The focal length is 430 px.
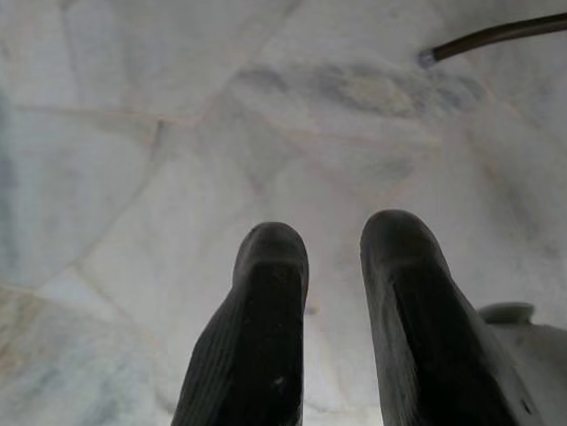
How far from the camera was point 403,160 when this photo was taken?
0.624 metres

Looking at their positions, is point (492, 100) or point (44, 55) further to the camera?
point (44, 55)

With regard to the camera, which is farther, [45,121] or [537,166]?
[45,121]

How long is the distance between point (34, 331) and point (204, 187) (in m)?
0.359

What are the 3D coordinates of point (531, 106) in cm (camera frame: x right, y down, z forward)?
(35.8, -15.4, 60.0)

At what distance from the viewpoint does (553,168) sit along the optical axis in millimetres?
589

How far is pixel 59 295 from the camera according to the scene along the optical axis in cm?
70.4

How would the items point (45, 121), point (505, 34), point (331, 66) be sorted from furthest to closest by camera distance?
1. point (45, 121)
2. point (331, 66)
3. point (505, 34)

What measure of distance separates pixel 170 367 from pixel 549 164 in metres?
0.632

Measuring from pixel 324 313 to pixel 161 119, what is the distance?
40.0 centimetres

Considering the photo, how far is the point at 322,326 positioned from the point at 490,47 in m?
0.480

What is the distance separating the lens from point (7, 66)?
0.835m

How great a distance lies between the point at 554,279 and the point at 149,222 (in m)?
0.608

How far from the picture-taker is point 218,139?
676 millimetres

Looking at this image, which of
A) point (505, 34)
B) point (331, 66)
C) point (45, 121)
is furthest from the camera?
point (45, 121)

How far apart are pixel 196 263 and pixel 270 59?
33.7 cm

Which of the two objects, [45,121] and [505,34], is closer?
[505,34]

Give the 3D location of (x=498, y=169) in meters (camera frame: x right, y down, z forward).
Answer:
(0.310, -0.063, 0.601)

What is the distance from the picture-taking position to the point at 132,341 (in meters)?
0.675

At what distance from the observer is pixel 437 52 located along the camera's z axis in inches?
24.03

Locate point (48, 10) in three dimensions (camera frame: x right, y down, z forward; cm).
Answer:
(-44.4, -38.3, 83.1)

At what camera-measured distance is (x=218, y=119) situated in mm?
679

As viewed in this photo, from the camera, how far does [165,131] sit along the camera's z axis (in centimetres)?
69.8
